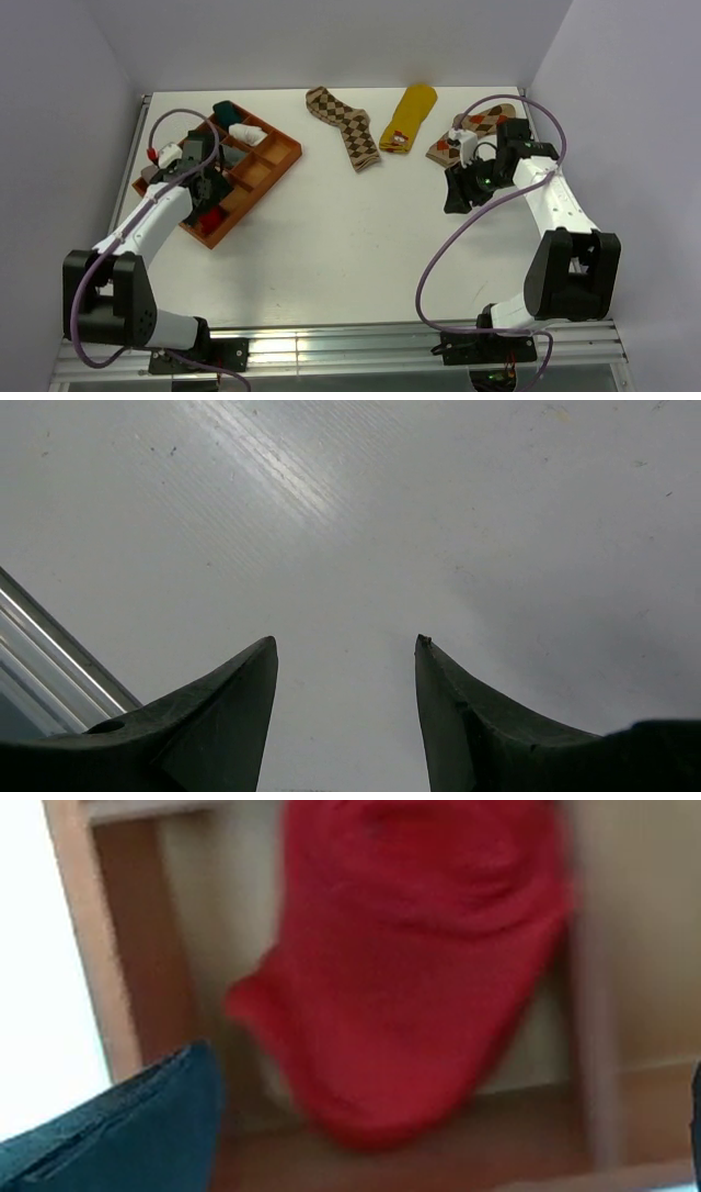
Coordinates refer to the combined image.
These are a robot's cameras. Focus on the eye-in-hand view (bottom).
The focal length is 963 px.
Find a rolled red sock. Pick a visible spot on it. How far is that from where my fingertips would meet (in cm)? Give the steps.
Where the fingertips would meet: pixel (453, 1077), depth ≈ 14.9 cm
Rolled red sock: pixel (410, 938), depth ≈ 18.2 cm
Ahead = object depth − fingertip depth = 18.2 − 14.9 = 3.3 cm
Right of the fingertips ≈ -0.9 cm
Down from the fingertips ≈ -2.2 cm
Distance = √(ahead² + right² + down²) = √(3.3² + (-0.9)² + (-2.2)²) = 4.1 cm
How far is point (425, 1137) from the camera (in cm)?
20.7
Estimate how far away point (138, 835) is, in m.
0.186
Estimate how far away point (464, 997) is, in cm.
18.9
